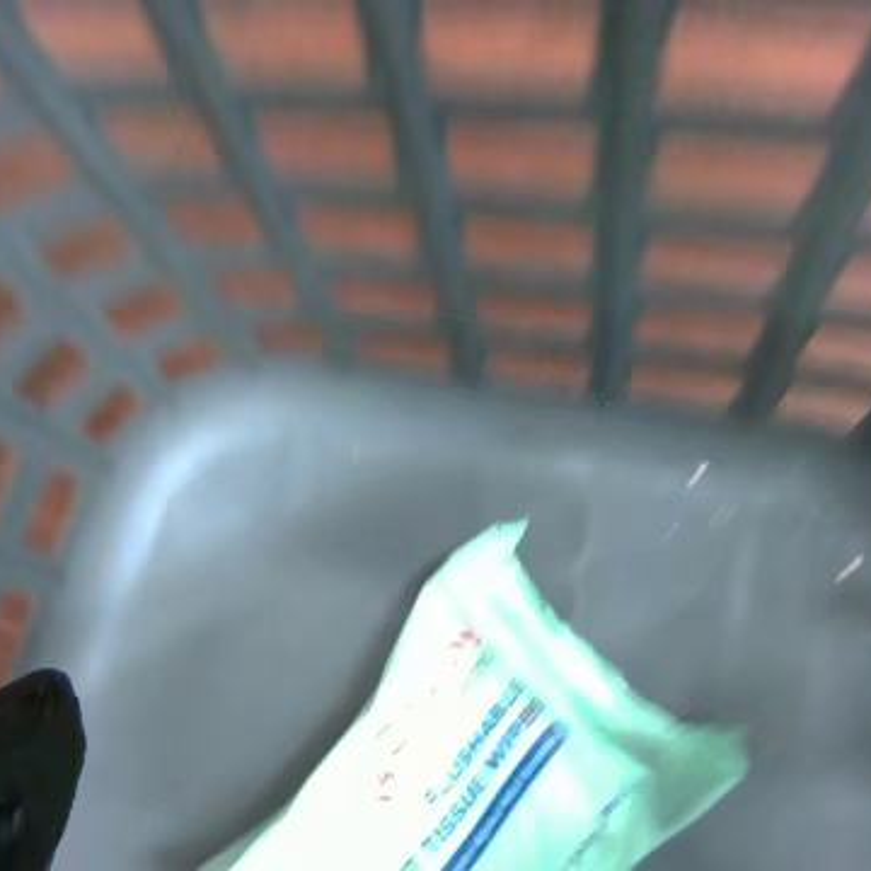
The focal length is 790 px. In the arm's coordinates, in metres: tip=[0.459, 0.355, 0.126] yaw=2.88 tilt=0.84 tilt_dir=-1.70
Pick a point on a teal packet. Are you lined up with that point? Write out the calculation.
Teal packet: at (506, 763)
Spot straight below the gripper: (534, 733)
Gap right in the picture: about -0.006 m
Gap up in the picture: about -0.007 m
Picture right, in the arm's axes = (cos(yaw), sin(yaw)) = (cos(2.88), sin(2.88)) = (-0.966, 0.259)
Picture up, in the arm's axes = (-sin(yaw), cos(yaw)) = (-0.259, -0.966)
Move = gap right * picture right + gap up * picture up = -0.006 * (-0.966, 0.259) + (-0.007) * (-0.259, -0.966) = (0.008, 0.005) m
Target = tip + move = (0.459, 0.355) + (0.008, 0.005) = (0.467, 0.360) m
Distance to move = sqrt(0.008^2 + 0.005^2) = 0.009 m
Lined up (within 0.02 m)? 0.009 < 0.02, so yes
